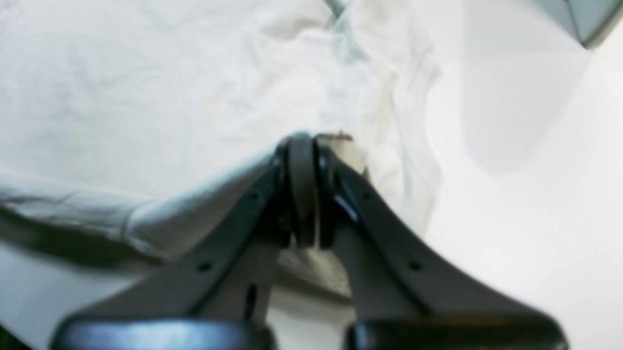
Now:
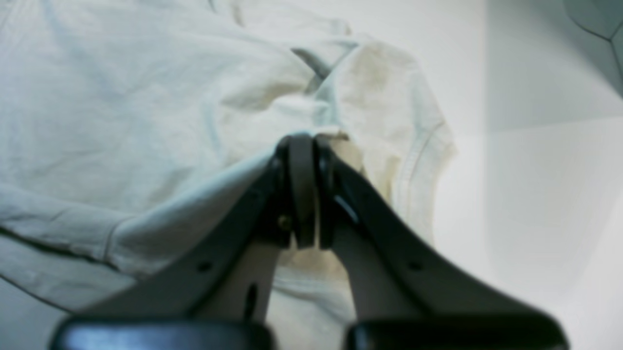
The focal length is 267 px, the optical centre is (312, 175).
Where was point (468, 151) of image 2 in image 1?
[451, 73]
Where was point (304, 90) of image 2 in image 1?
[324, 26]
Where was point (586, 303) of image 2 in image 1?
[533, 171]
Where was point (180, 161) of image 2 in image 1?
[225, 73]
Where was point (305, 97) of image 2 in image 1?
[324, 31]
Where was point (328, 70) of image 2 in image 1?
[343, 8]
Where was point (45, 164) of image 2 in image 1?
[108, 73]
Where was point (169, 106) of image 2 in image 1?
[212, 33]
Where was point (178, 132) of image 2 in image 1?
[221, 53]
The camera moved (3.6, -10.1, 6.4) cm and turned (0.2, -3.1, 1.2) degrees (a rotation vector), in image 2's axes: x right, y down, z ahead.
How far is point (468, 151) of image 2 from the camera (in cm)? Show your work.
Match in image 1: (451, 73)
Lens distortion: small
With the camera's turn undone = (451, 73) rotated by (-0.2, 3.1, -1.2) degrees = (467, 68)
Disparity in y = 68 - 151 = -83 px
Pixels from centre = 68 - 175 = -107 px
Depth = (focal length × move down - pixels from centre × move ahead) / disparity = (267 × (-10.1) - (-107) × 6.4) / (-83) = (-2696.7 - (-684.8)) / (-83) = -2011.9 / (-83) = 24.2 cm
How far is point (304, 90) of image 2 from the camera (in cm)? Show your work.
Match in image 1: (324, 26)
Lens distortion: small
With the camera's turn undone = (324, 26) rotated by (-0.2, 3.1, -1.2) degrees = (335, 26)
Disparity in y = 26 - 90 = -64 px
Pixels from centre = 26 - 175 = -149 px
Depth = (focal length × move down - pixels from centre × move ahead) / disparity = (267 × (-10.1) - (-149) × 6.4) / (-64) = (-2696.7 - (-953.6)) / (-64) = -1743.1 / (-64) = 27.2 cm
